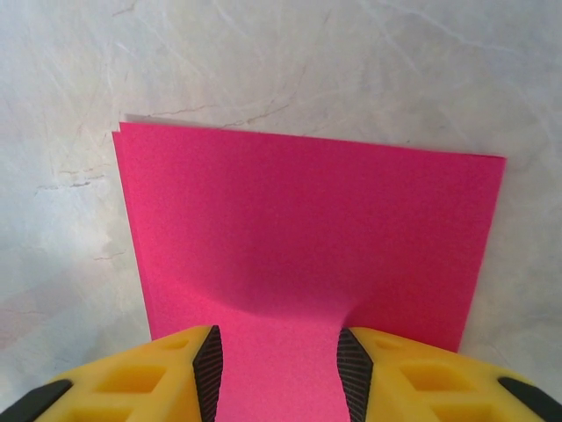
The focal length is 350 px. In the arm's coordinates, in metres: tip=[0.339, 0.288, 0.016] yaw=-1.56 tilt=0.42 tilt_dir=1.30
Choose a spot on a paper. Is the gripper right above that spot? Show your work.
Paper: pixel (277, 239)
Spot straight below the gripper: (291, 328)
Offset right in the image ≈ -0.003 m
Offset up in the image ≈ 0.028 m
Image right, in the arm's axes = (cos(yaw), sin(yaw)) = (cos(-1.56), sin(-1.56)) = (0.011, -1.000)
Image up, in the arm's axes = (-sin(yaw), cos(yaw)) = (1.000, 0.011)
Move = offset right * image right + offset up * image up = -0.003 * (0.011, -1.000) + 0.028 * (1.000, 0.011) = (0.028, 0.003) m
Goal = tip + move = (0.339, 0.288) + (0.028, 0.003) = (0.367, 0.291) m
Length of the move = sqrt(0.028^2 + 0.003^2) = 0.028 m
Lined up (within 0.02 m)? 0.028 >= 0.02, so no
